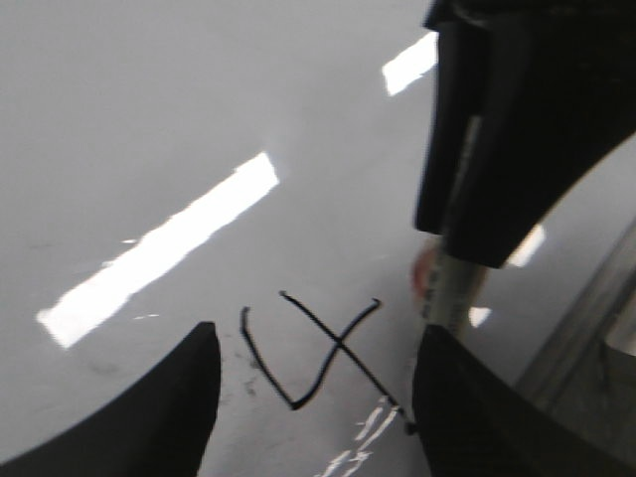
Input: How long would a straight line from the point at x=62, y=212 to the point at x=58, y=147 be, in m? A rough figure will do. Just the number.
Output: 0.04
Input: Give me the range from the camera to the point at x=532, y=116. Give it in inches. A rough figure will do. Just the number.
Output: 5
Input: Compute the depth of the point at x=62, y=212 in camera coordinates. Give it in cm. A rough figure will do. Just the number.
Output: 25
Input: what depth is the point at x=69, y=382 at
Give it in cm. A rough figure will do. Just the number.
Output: 22
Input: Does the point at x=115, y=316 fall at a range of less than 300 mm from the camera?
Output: yes
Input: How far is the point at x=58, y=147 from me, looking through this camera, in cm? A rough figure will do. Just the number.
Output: 27
